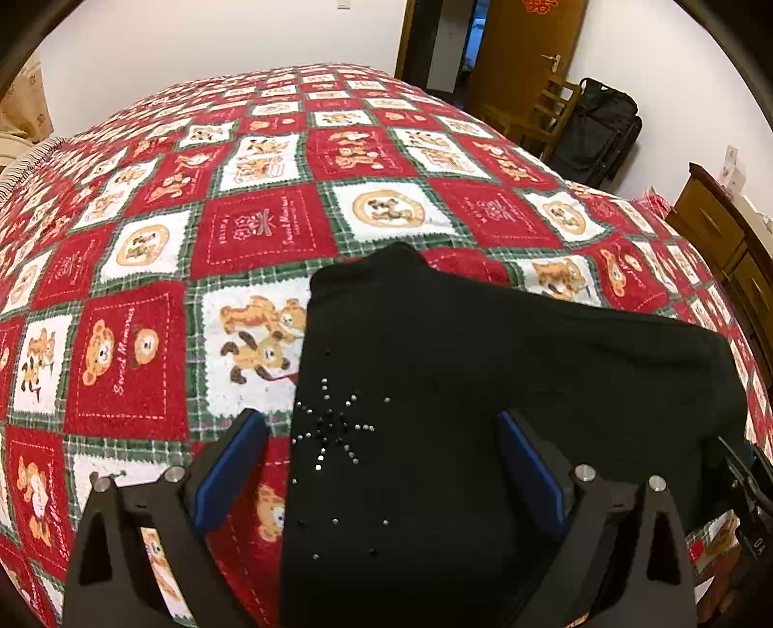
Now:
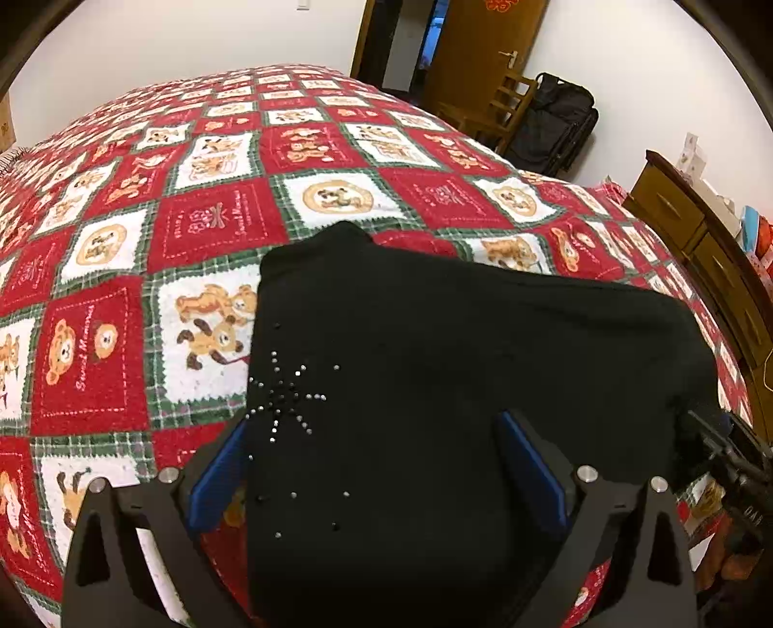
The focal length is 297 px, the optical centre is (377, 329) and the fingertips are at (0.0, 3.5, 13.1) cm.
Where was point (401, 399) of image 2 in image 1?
[449, 434]
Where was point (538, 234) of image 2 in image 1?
[587, 256]
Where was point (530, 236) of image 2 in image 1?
[580, 259]
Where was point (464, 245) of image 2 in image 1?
[515, 267]
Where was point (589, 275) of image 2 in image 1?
[635, 301]
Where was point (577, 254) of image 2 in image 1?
[624, 277]
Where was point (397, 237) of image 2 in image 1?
[449, 256]
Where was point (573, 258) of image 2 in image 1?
[620, 282]
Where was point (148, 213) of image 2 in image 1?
[192, 215]
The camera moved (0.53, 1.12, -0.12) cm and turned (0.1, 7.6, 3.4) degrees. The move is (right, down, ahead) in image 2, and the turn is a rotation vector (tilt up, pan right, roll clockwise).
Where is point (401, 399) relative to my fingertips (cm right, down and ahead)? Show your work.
In image 1: (449, 434)
Lens distortion: too large to triangulate
Depth by eye ≈ 10.5 cm
Right of the camera = (x - centre x) * depth / focal length = (401 - 377) * 10.5 / 297 = 0.8 cm
Down from the camera = (y - centre y) * depth / focal length = (399 - 329) * 10.5 / 297 = 2.5 cm
From the fingertips = (right, down, depth) - fingertips = (0.8, 2.5, 10.5) - (0.0, 3.5, 13.1) = (0.8, -1.0, -2.6) cm
Would the fingertips close on that exact spot? maybe
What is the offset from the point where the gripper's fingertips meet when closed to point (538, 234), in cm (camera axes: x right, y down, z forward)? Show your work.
In image 1: (587, 256)
Lens distortion: too large to triangulate
Depth by eye ≈ 21.4 cm
Right of the camera ≈ 13.5 cm
Down from the camera ≈ -8.0 cm
From the fingertips = (right, down, depth) - fingertips = (13.5, -8.0, 21.4) - (0.0, 3.5, 13.1) = (13.5, -11.5, 8.3) cm
Would the fingertips close on that exact spot? no
